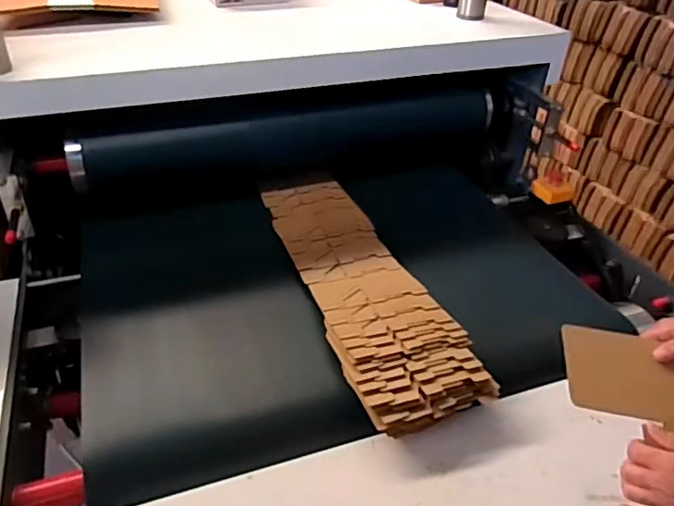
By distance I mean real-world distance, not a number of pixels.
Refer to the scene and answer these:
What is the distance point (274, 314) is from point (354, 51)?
2.434ft

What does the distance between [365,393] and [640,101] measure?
2306 millimetres

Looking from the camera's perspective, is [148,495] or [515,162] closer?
[148,495]

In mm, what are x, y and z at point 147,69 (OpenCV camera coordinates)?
(-439, -424, 1234)

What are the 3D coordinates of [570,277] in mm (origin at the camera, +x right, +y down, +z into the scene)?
(503, 52, 1251)

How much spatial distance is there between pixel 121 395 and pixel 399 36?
3.553 ft

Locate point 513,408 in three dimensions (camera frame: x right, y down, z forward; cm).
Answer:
(28.3, 25.0, 93.4)

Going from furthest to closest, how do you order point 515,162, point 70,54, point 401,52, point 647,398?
point 515,162 → point 401,52 → point 70,54 → point 647,398

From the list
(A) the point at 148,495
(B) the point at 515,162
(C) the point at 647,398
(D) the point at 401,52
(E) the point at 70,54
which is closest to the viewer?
(C) the point at 647,398

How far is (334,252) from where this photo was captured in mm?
1205

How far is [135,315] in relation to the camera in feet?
3.472

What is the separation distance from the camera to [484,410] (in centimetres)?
92.6

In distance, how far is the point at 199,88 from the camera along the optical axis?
1.322 meters

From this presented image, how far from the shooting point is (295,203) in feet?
4.453

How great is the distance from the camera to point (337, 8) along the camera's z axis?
156.7 cm

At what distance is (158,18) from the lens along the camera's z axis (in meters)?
1.392

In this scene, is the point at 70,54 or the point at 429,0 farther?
the point at 429,0

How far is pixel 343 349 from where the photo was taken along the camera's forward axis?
927 mm

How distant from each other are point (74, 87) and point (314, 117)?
0.610m

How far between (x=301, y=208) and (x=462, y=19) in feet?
2.242

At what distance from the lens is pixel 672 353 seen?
75.5 cm

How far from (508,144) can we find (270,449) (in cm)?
107.2

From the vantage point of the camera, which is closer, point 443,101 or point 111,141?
point 111,141
